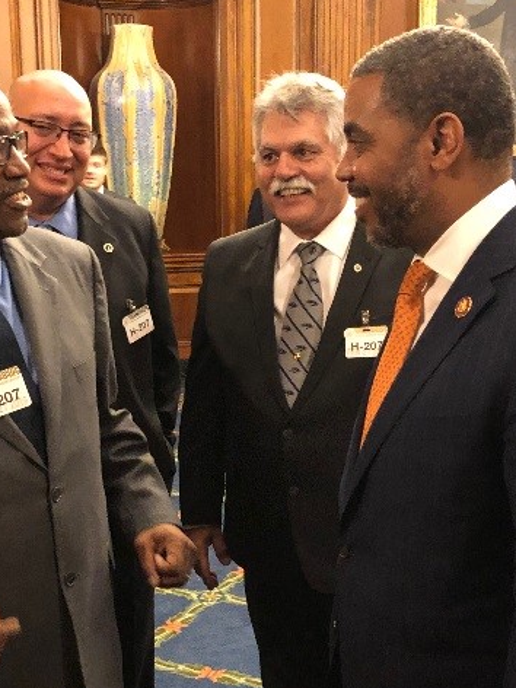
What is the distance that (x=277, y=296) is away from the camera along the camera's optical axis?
2.32 meters

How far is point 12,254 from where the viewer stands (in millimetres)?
1739

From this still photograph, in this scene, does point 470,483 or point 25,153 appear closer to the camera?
point 470,483

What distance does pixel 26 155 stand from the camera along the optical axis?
2.34m

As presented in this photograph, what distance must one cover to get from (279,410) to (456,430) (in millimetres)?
965

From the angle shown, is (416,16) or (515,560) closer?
(515,560)

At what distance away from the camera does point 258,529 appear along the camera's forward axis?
2.29 m

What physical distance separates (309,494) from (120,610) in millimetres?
513

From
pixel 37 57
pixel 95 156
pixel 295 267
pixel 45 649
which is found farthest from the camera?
pixel 37 57

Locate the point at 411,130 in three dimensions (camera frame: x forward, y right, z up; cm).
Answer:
(140, 20, 28)

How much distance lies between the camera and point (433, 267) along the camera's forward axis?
55.5 inches

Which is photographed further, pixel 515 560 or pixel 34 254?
pixel 34 254

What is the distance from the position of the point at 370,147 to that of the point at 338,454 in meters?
0.87

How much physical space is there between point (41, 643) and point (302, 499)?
0.72 metres

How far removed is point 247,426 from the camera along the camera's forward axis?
2.28 m

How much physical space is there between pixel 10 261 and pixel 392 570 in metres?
0.83

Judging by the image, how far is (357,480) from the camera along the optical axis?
1402mm

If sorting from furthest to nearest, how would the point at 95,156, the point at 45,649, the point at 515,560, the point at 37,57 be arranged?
the point at 37,57, the point at 95,156, the point at 45,649, the point at 515,560

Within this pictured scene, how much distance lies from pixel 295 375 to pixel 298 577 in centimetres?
45

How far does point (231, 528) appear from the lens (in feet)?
7.72

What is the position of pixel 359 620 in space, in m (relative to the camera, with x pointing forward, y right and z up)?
(1.41, 0.14, -0.38)

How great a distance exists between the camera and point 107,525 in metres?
1.77

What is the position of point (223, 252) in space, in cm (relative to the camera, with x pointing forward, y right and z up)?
(242, -8, 21)
